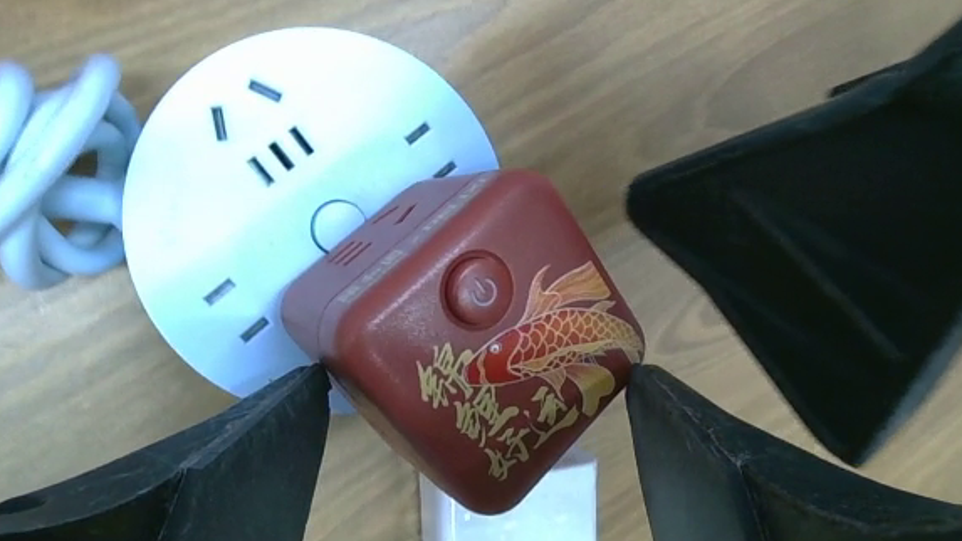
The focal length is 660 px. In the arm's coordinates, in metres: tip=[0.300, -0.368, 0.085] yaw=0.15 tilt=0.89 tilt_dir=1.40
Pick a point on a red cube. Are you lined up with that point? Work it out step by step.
Red cube: pixel (470, 321)
Going straight down, the gripper lands at: (477, 376)
Error right in the picture ≈ -0.010 m
Error up in the picture ≈ 0.015 m
Picture right, in the arm's axes = (cos(yaw), sin(yaw)) = (cos(0.15), sin(0.15)) = (0.989, 0.149)
Picture up, in the arm's axes = (-sin(yaw), cos(yaw)) = (-0.149, 0.989)
Move = error right · picture right + error up · picture up = -0.010 · (0.989, 0.149) + 0.015 · (-0.149, 0.989) = (-0.012, 0.013) m
Target = tip + move = (0.300, -0.368) + (-0.012, 0.013) = (0.288, -0.355) m
Length of the move = √((-0.012)² + 0.013²) = 0.018 m
Lined up (within 0.02 m)? 0.018 < 0.02, so yes
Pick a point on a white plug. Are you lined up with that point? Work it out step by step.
White plug: pixel (284, 140)
Going straight down, the gripper lands at: (477, 376)
Error right in the picture ≈ -0.040 m
Error up in the picture ≈ 0.056 m
Picture right, in the arm's axes = (cos(yaw), sin(yaw)) = (cos(0.15), sin(0.15)) = (0.989, 0.149)
Picture up, in the arm's axes = (-sin(yaw), cos(yaw)) = (-0.149, 0.989)
Move = error right · picture right + error up · picture up = -0.040 · (0.989, 0.149) + 0.056 · (-0.149, 0.989) = (-0.048, 0.049) m
Target = tip + move = (0.300, -0.368) + (-0.048, 0.049) = (0.252, -0.319) m
Length of the move = √((-0.048)² + 0.049²) = 0.069 m
Lined up (within 0.02 m)? 0.069 ≥ 0.02, so no
